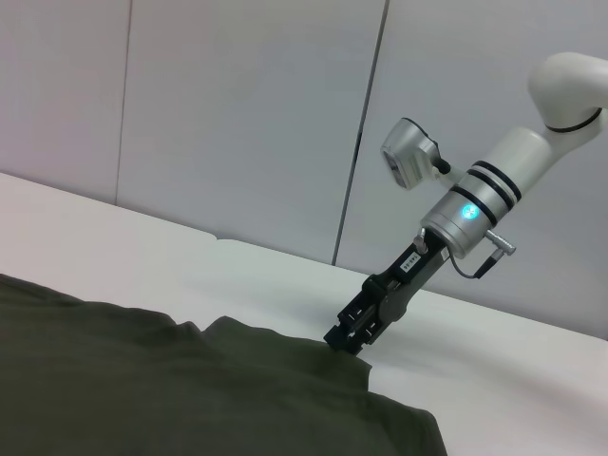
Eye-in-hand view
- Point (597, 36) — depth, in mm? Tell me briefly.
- 681mm or so.
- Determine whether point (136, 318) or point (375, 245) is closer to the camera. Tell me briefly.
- point (136, 318)
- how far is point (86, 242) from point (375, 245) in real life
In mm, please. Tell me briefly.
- Somewhere around 394mm.
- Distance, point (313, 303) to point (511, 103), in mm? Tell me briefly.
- I'd say 351mm.
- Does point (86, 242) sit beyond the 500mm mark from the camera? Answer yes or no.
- Yes
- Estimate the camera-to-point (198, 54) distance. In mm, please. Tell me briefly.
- The camera is 836mm from point (198, 54).
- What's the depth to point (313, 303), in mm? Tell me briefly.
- About 710mm from the camera.
